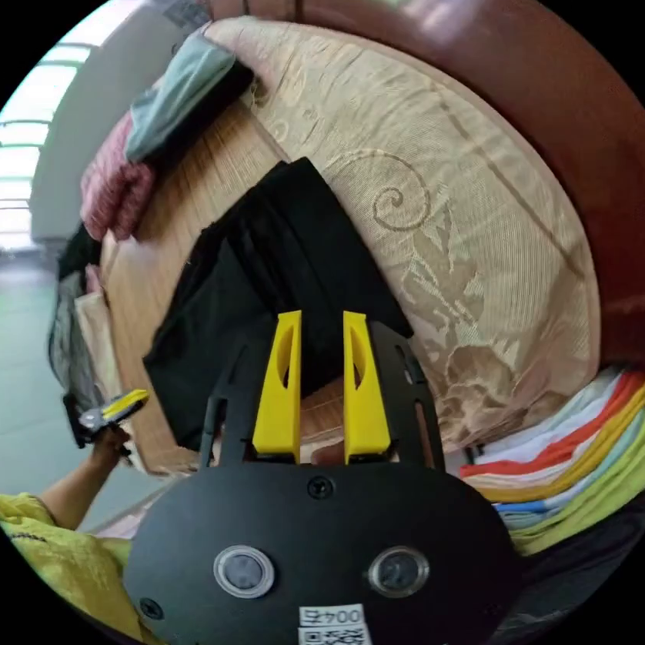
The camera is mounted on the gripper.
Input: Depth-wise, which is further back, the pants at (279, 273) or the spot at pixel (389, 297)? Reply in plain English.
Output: The farther one is the pants at (279, 273).
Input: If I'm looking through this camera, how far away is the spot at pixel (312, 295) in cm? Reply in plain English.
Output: It's about 20.3 cm away.
